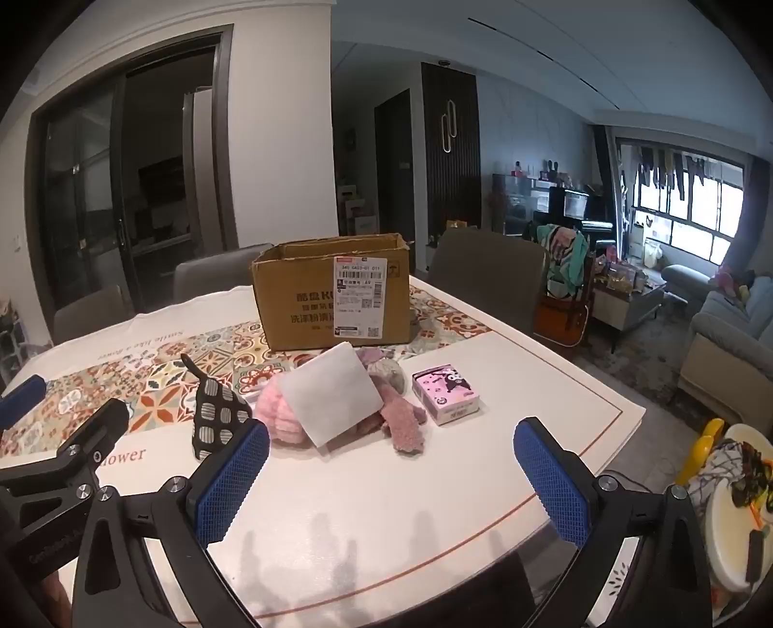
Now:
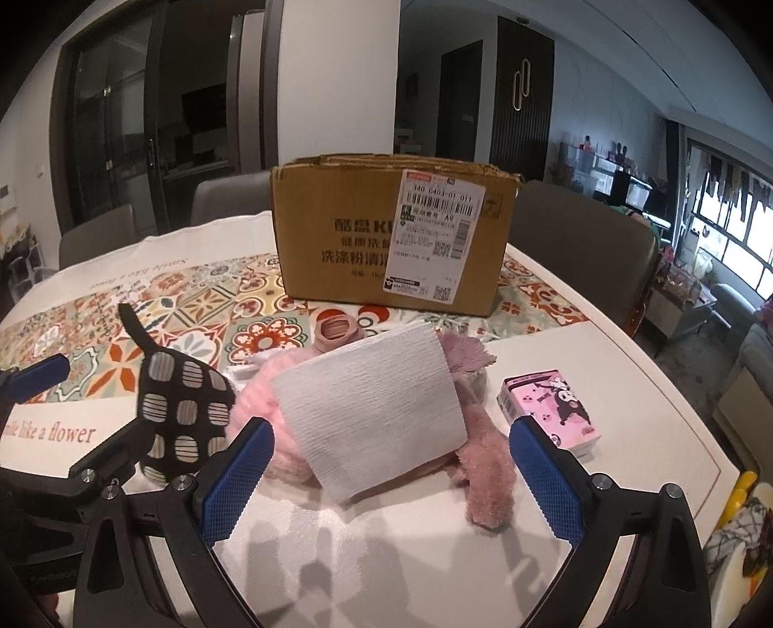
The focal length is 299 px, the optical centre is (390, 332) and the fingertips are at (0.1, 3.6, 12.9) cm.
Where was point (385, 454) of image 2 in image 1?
[339, 414]
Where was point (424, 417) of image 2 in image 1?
[354, 390]
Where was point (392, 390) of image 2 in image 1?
[334, 377]
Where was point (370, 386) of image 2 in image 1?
[323, 377]
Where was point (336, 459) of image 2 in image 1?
[314, 418]
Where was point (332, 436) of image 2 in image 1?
[309, 405]
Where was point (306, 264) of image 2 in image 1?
[281, 326]
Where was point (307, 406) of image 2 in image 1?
[295, 390]
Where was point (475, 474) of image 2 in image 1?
[391, 420]
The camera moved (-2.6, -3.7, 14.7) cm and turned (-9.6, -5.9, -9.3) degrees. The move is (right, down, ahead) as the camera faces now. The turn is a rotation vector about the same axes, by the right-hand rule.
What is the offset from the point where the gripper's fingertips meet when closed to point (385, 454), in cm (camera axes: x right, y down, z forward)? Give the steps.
In image 1: (339, 414)
Lens distortion: small
Without the rotation = (339, 414) rotated by (9.6, 5.9, 9.3) degrees = (363, 355)
Shift in y = 355 − 454 = -99 px
Pixels from centre = 355 − 332 = 23 px
Depth = (focal length × move down − pixels from centre × move ahead) / shift = (299 × (-3.7) − 23 × 14.7) / (-99) = (-1106.3 − 338.1) / (-99) = -1444.4 / (-99) = 14.6 cm
Right of the camera ≈ -0.3 cm
Down from the camera ≈ 6.3 cm
Offset = (right, down, depth) − fingertips = (-0.3, 6.3, 14.6) − (0.1, 3.6, 12.9) = (-0.4, 2.7, 1.7) cm
Between the fingers? no
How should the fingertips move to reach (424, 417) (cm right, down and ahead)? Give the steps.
In image 1: (354, 390)
Lens distortion: small
Without the rotation = (354, 390) rotated by (9.6, 5.9, 9.3) degrees = (381, 335)
Shift in y = 335 − 417 = -82 px
Pixels from centre = 335 − 332 = 3 px
Depth = (focal length × move down − pixels from centre × move ahead) / shift = (299 × (-3.7) − 3 × 14.7) / (-82) = (-1106.3 − 44.1) / (-82) = -1150.4 / (-82) = 14.0 cm
Right of the camera = (x − centre x) × depth / focal length = (424 − 390) × 14.0 / 299 = 1.6 cm
Down from the camera = (y − centre y) × depth / focal length = (417 − 332) × 14.0 / 299 = 4.0 cm
Offset = (right, down, depth) − fingertips = (1.6, 4.0, 14.0) − (0.1, 3.6, 12.9) = (1.5, 0.4, 1.1) cm
Between the fingers? maybe
